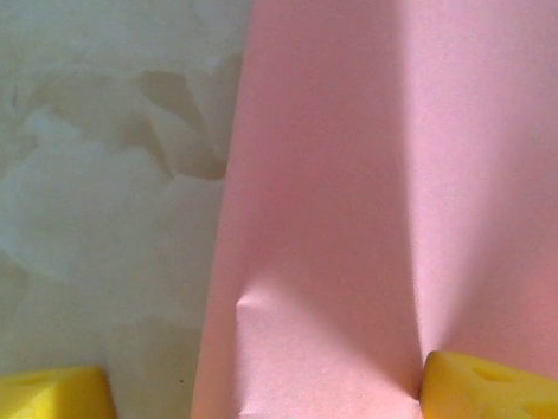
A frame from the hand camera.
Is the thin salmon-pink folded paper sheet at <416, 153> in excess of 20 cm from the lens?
no
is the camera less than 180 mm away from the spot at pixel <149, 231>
yes
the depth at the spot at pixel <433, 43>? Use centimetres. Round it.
roughly 9 cm
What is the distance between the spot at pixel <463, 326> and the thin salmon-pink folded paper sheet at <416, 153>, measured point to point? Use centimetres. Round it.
roughly 3 cm
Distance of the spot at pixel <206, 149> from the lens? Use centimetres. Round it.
roughly 9 cm
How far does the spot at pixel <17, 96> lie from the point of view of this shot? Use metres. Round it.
roughly 0.09 m
